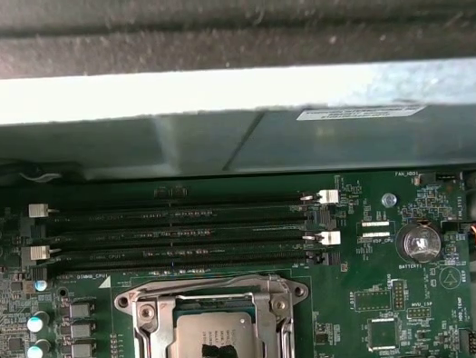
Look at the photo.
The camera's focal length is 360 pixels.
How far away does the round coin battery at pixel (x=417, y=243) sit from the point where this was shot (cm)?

Estimated at 18.9 cm.

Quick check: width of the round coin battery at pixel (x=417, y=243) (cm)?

2.3 cm or so.

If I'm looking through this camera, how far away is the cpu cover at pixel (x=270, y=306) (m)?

I'd say 0.186 m.

